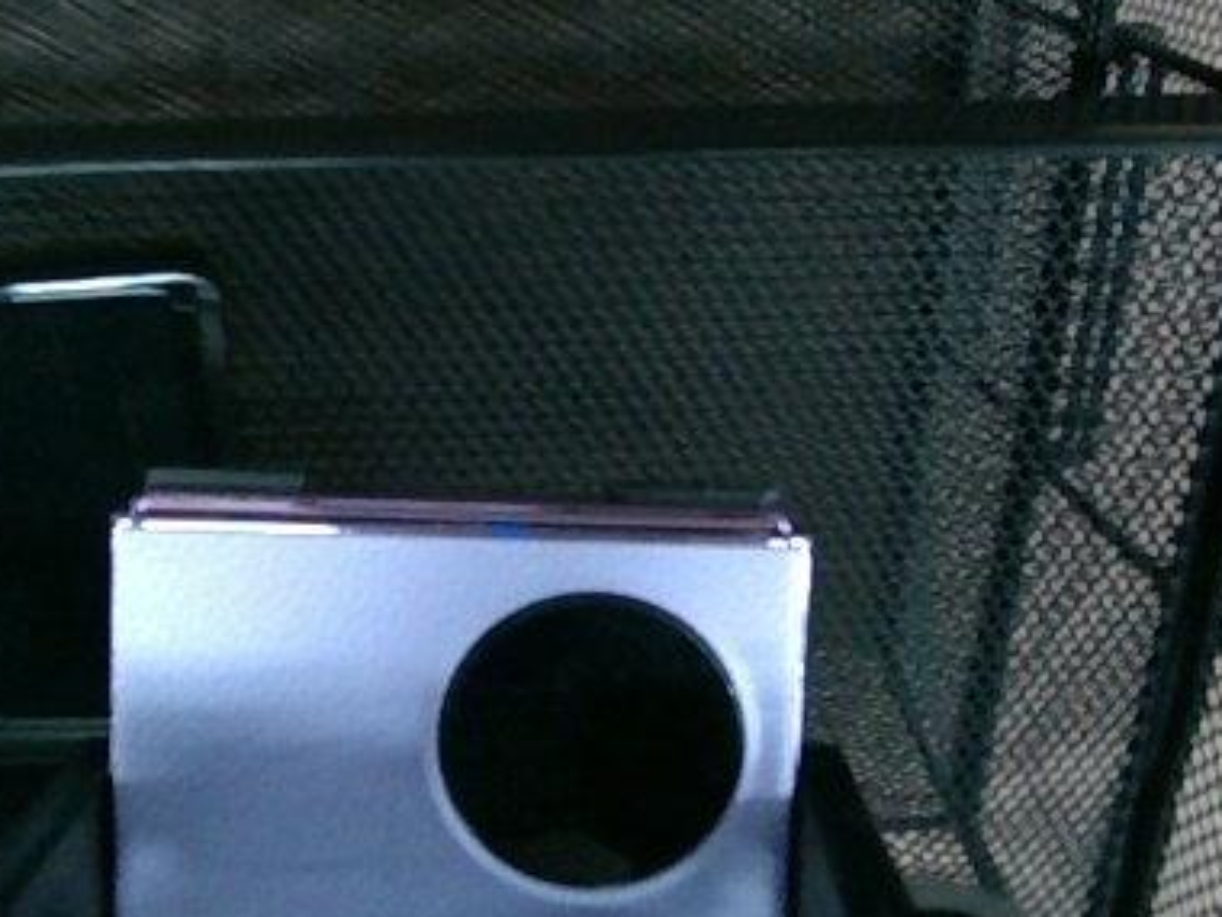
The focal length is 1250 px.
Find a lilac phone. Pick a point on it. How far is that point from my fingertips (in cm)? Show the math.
Where the fingertips would meet: at (469, 786), depth ≈ 16.4 cm
Lilac phone: at (458, 799), depth ≈ 13.6 cm
Ahead = object depth - fingertip depth = 13.6 - 16.4 = -2.8 cm
Right of the fingertips ≈ 0.1 cm
Down from the fingertips ≈ -0.9 cm
Distance = √(ahead² + right² + down²) = √((-2.8)² + 0.1² + (-0.9)²) = 2.9 cm
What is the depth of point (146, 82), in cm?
28.5
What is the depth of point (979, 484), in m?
0.300
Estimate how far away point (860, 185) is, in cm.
30.4
